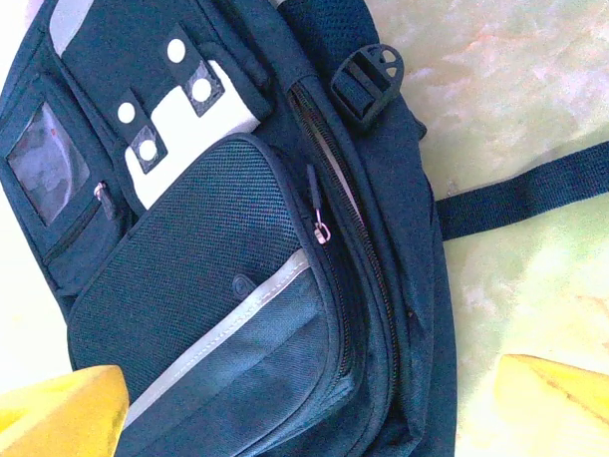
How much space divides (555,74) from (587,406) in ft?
0.655

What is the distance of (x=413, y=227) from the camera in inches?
7.07

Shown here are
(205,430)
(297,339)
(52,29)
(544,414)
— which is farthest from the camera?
(52,29)

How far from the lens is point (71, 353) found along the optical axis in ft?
0.952

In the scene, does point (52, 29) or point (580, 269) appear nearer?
point (580, 269)

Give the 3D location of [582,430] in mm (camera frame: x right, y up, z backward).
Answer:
(47, -34, -66)

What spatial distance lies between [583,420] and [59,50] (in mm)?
368

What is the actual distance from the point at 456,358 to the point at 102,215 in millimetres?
265

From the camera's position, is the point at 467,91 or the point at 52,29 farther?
the point at 52,29

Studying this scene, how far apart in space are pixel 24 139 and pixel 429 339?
369 mm

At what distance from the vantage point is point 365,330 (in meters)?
0.176

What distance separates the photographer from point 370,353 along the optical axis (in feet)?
0.575

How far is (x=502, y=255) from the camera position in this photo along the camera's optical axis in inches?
8.27

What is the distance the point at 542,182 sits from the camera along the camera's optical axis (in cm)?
20.2

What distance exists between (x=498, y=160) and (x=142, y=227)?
21.8 centimetres

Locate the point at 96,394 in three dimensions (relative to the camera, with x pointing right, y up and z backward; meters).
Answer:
(-0.045, -0.036, -0.083)

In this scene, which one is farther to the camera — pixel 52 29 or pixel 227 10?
pixel 52 29

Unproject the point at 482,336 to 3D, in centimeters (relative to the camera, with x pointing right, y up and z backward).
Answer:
(9.7, -5.9, -21.1)

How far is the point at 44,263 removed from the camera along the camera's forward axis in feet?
1.106

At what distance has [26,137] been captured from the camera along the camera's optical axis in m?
0.337

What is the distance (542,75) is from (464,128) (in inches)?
1.83

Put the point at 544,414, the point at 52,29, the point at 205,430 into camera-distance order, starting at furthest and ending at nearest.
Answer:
the point at 52,29 → the point at 205,430 → the point at 544,414

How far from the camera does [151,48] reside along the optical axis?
25.9 centimetres
